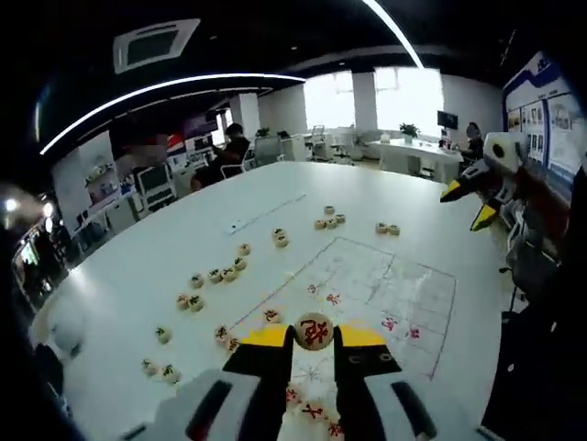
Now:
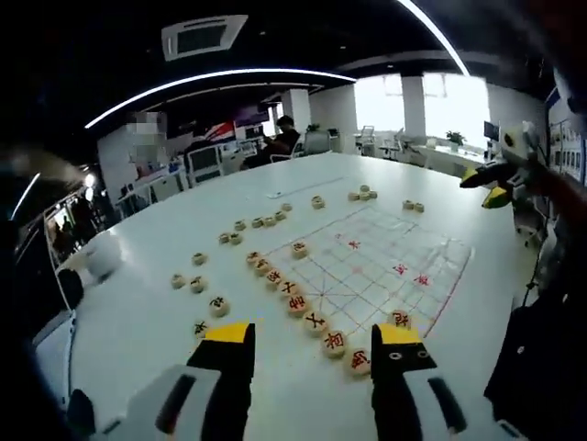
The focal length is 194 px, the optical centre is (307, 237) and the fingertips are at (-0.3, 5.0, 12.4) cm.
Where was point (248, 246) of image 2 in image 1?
[212, 314]
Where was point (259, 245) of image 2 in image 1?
[223, 313]
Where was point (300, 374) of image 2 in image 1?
out of view
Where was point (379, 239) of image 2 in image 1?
[358, 284]
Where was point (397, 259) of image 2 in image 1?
[383, 310]
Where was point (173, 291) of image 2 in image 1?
[149, 380]
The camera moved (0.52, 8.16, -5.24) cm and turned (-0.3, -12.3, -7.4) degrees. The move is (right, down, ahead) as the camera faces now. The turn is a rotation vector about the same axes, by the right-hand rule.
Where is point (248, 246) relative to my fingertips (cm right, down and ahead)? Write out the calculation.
Same point in image 1: (212, 314)
Lens distortion: too large to triangulate
Depth by eye ~ 32.9 cm
Right of the camera ~ -10.5 cm
Down from the camera ~ 1.5 cm
Offset = (right, down, depth) - fingertips = (-10.5, 1.5, 32.9) - (-0.3, 5.0, 12.4) = (-10.2, -3.5, 20.5) cm
Between the fingers? no
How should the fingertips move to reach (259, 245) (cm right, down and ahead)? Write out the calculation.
Same point in image 1: (223, 313)
Lens distortion: too large to triangulate
Depth by eye ~ 33.0 cm
Right of the camera ~ -8.5 cm
Down from the camera ~ 1.4 cm
Offset = (right, down, depth) - fingertips = (-8.5, 1.4, 33.0) - (-0.3, 5.0, 12.4) = (-8.2, -3.6, 20.6) cm
Between the fingers? no
